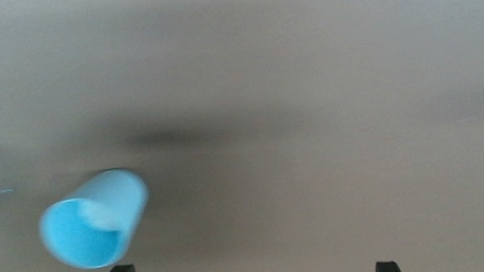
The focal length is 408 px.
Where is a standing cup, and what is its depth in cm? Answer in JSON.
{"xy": [94, 224], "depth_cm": 41.6}
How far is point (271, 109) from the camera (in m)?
0.413
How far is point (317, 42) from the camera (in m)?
0.387
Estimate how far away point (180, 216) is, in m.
0.462
